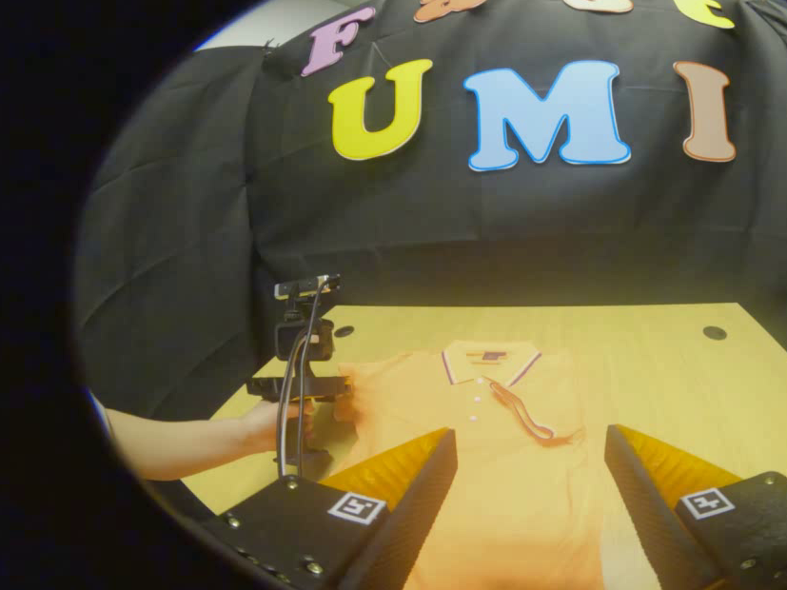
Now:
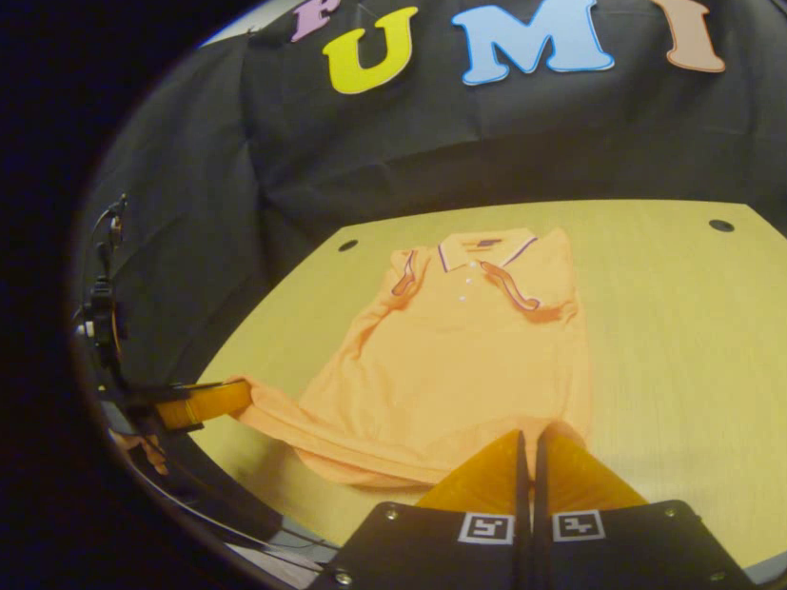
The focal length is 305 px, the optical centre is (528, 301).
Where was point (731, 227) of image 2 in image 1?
[724, 334]
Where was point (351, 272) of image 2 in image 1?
[350, 365]
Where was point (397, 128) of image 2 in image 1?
[400, 211]
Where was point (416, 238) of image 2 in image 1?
[417, 336]
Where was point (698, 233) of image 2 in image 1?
[693, 344]
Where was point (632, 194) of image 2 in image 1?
[629, 297]
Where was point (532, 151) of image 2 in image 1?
[536, 252]
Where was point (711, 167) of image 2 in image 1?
[707, 267]
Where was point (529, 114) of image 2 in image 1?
[536, 212]
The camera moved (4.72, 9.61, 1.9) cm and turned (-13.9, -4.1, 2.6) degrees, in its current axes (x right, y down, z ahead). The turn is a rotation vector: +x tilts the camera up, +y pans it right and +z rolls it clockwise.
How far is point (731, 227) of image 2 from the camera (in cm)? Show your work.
Same point in image 1: (724, 334)
Lens distortion: too large to triangulate
Estimated depth ≈ 49.8 cm
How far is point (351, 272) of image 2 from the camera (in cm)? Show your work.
Same point in image 1: (350, 365)
Lens distortion: too large to triangulate
Estimated depth ≈ 51.3 cm
